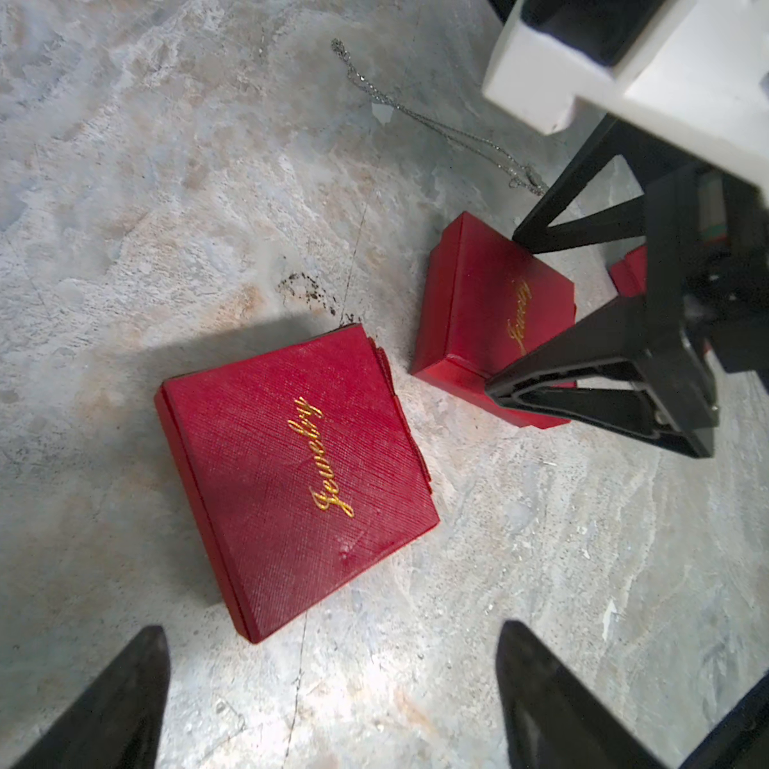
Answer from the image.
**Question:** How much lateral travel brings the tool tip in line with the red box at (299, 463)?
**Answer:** 12 millimeters to the left

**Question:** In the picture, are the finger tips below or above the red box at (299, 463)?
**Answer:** below

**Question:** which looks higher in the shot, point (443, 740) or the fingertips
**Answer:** the fingertips

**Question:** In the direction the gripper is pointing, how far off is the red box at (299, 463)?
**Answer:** ~66 millimeters

